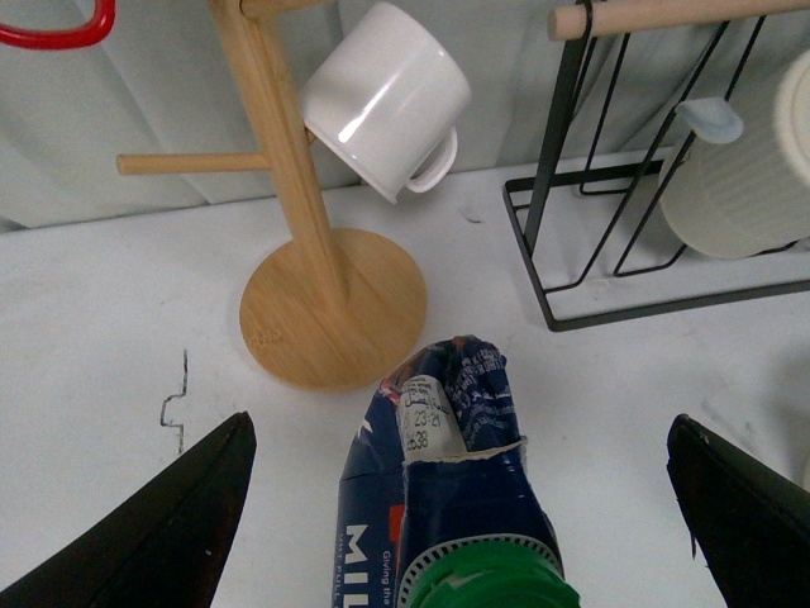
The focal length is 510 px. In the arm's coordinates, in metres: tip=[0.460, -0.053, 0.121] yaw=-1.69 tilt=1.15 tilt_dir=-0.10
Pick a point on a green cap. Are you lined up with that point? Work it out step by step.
Green cap: at (487, 584)
Spot straight below the gripper: (448, 418)
Gap right in the picture: about 0.004 m
Gap up in the picture: about -0.031 m
Picture right, in the arm's axes = (cos(yaw), sin(yaw)) = (cos(-1.69), sin(-1.69)) = (-0.119, -0.993)
Picture up, in the arm's axes = (-sin(yaw), cos(yaw)) = (0.993, -0.119)
Move = gap right * picture right + gap up * picture up = 0.004 * (-0.119, -0.993) + (-0.031) * (0.993, -0.119) = (-0.031, 0.000) m
New position = tip + move = (0.460, -0.053) + (-0.031, 0.000) = (0.429, -0.053) m
Length of the move = sqrt((-0.031)^2 + 0.000^2) = 0.031 m
Lined up (within 0.02 m)? 0.031 >= 0.02, so no
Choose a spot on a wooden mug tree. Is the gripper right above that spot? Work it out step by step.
Wooden mug tree: at (330, 309)
Spot straight below the gripper: (448, 418)
Gap right in the picture: about -0.061 m
Gap up in the picture: about 0.149 m
Picture right, in the arm's axes = (cos(yaw), sin(yaw)) = (cos(-1.69), sin(-1.69)) = (-0.119, -0.993)
Picture up, in the arm's axes = (-sin(yaw), cos(yaw)) = (0.993, -0.119)
Move = gap right * picture right + gap up * picture up = -0.061 * (-0.119, -0.993) + 0.149 * (0.993, -0.119) = (0.155, 0.043) m
New position = tip + move = (0.460, -0.053) + (0.155, 0.043) = (0.615, -0.010) m
Length of the move = sqrt(0.155^2 + 0.043^2) = 0.161 m
Lined up (within 0.02 m)? 0.161 >= 0.02, so no
